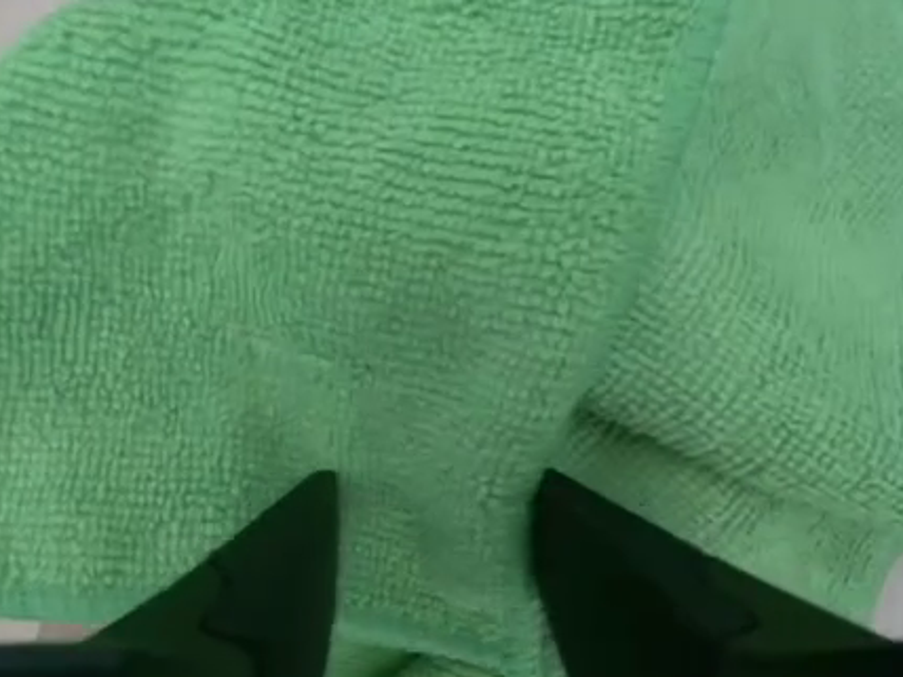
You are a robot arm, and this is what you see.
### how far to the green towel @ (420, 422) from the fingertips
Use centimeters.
~2.1 centimeters

